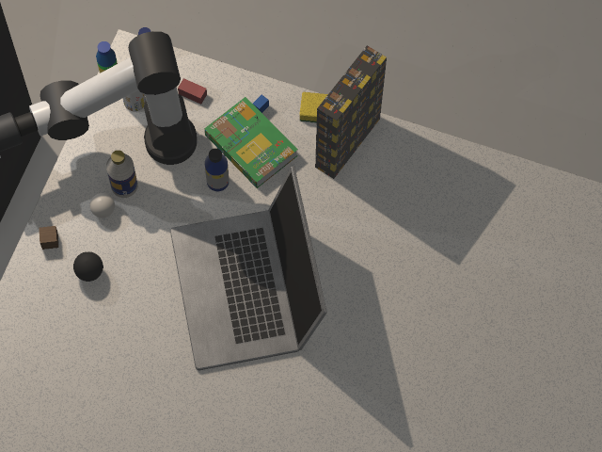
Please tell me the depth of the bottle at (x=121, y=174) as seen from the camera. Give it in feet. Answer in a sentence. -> It's about 11.6 ft away.
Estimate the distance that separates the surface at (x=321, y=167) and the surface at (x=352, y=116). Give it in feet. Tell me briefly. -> Approximately 0.7 ft.
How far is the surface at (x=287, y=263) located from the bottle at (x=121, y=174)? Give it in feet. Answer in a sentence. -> That's roughly 1.4 ft.
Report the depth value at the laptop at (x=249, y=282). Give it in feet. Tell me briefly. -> Depth: 11.7 ft.
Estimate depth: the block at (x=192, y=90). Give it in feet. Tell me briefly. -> 12.2 ft, roughly.
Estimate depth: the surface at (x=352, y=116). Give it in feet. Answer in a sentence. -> Its depth is about 11.5 ft.
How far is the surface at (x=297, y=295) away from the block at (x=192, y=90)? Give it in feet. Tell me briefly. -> Straight line: 1.9 ft.
